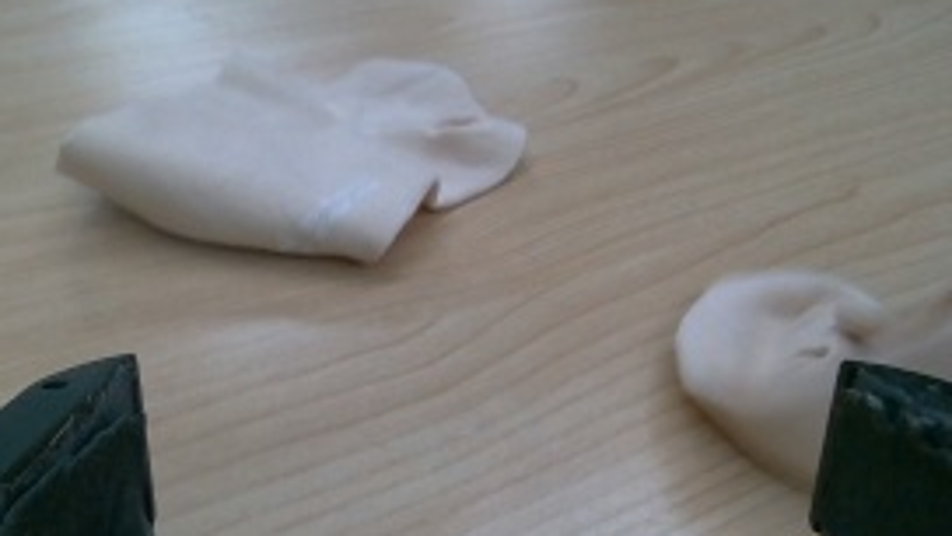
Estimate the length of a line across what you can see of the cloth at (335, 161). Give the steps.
Real span ≈ 13.3 cm
Edge pixels: (61, 161), (519, 161)
Span in pixels = 519 − 61 = 458 px
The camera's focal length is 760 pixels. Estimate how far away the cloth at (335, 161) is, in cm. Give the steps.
Distance = focal length × real span ÷ span in pixels = 760 × 13.3 ÷ 458 = 22.1 cm
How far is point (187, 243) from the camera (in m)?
0.213
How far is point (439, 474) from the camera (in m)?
0.167
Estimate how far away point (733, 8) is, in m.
0.338
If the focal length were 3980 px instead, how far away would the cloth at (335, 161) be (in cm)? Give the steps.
Distance = focal length × real span ÷ span in pixels = 3980 × 13.3 ÷ 458 = 115.6 cm
